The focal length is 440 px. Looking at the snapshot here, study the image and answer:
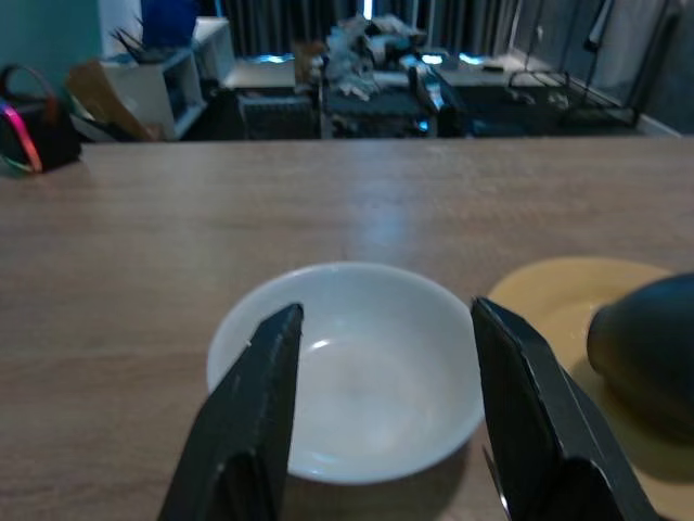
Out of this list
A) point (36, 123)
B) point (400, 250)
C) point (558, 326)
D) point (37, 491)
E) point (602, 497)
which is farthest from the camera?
point (36, 123)

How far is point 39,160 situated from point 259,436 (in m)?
0.56

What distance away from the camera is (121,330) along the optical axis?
0.970ft

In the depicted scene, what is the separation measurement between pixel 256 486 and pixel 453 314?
0.20m

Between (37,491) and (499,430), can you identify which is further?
(37,491)

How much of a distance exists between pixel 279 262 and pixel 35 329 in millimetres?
172

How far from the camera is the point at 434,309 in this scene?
266 mm

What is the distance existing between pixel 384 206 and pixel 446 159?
146 mm

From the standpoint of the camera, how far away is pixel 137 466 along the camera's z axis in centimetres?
21.8

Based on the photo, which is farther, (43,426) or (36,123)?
(36,123)

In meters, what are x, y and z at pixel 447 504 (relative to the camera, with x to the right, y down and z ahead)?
(0.044, 0.111, 0.205)

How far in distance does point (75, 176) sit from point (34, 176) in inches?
1.71

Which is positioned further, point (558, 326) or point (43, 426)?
point (558, 326)

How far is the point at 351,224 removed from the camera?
0.41 m

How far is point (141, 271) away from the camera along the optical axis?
349 mm

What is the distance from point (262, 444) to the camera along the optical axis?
0.224ft

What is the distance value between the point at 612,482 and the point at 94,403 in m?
0.26

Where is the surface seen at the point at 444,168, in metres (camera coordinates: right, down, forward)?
(0.107, -0.108, 0.516)

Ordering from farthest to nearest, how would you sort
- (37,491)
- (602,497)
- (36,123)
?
(36,123)
(37,491)
(602,497)

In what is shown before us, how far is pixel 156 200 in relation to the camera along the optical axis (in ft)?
1.46

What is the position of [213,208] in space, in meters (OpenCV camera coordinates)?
(-0.136, -0.052, 0.434)

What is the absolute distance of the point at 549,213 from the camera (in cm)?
43.9

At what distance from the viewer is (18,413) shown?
0.24 meters
